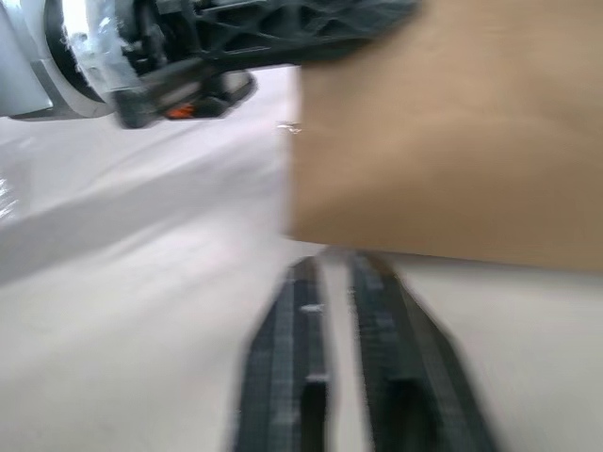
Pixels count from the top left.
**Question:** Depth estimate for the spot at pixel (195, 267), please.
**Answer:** ~17.9 cm

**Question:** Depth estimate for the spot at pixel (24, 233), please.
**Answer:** ~23.4 cm

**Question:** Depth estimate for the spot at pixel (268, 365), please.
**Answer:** ~6.3 cm

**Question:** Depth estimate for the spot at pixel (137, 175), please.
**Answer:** ~25.6 cm

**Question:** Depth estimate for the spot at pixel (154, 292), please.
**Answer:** ~17.4 cm

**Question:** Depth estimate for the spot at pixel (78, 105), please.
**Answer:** ~16.0 cm

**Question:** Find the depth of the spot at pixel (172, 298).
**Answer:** ~16.9 cm

